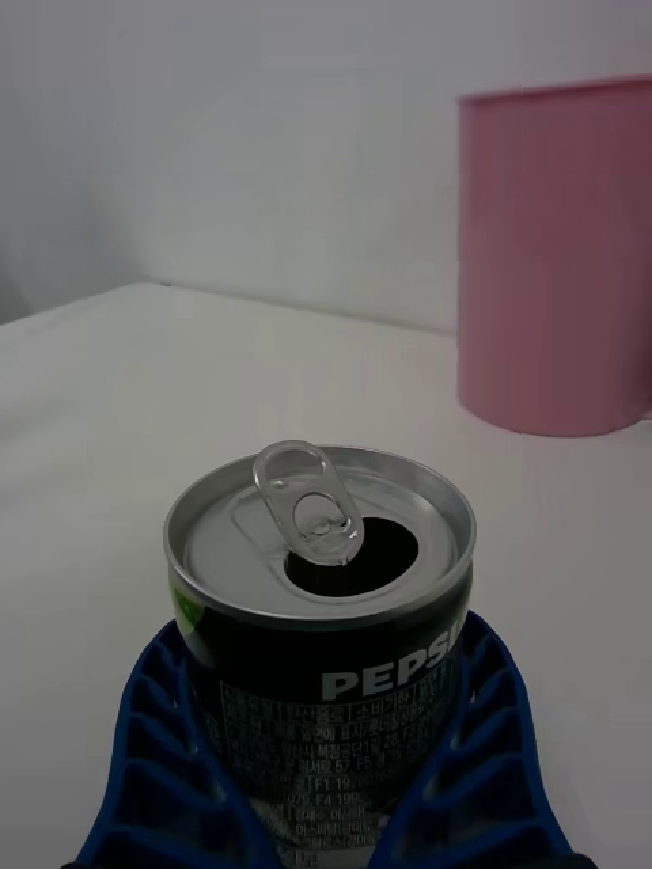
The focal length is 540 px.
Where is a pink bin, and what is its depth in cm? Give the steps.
Location: (556, 215)
Edge pixels: (554, 88), (554, 433)
Size in the image = 433 − 88 = 345 px
Actual size ≈ 21.8 cm
Distance = focal length × actual size / size in the image = 540 × 21.8 / 345 = 34.1 cm
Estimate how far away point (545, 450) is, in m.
0.383
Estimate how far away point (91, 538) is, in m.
0.350
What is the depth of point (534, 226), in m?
0.325
